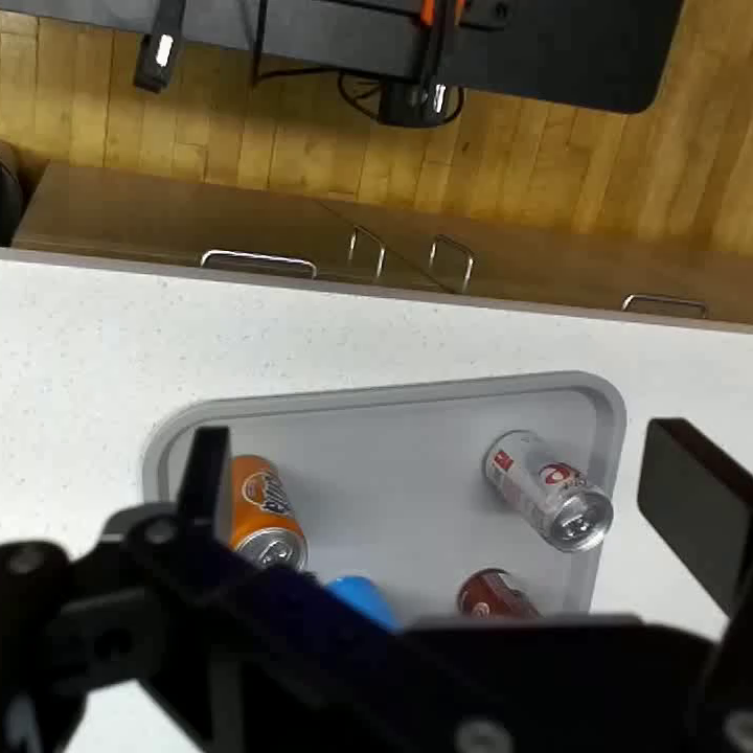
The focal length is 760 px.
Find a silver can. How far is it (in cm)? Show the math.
Location: (544, 487)
Edge pixels: (496, 440), (600, 541)
Span in the image = √((600 − 496)² + (541 − 440)²) = 145 px
Physical span ≈ 11.5 cm
Depth = focal length × physical span / span in the image = 760 × 11.5 / 145 = 60.3 cm
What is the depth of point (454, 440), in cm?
64.6
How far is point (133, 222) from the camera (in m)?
0.94
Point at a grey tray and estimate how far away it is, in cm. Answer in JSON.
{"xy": [377, 451], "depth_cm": 63.2}
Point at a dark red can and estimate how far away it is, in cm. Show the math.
Location: (493, 597)
Edge pixels: (458, 591), (525, 594)
Span in the image = √((525 − 458)² + (594 − 591)²) = 67 px
Physical span ≈ 6.1 cm
Depth = focal length × physical span / span in the image = 760 × 6.1 / 67 = 69.2 cm
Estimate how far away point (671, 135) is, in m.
1.56
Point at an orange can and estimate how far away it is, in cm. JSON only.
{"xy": [266, 529], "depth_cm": 50.9}
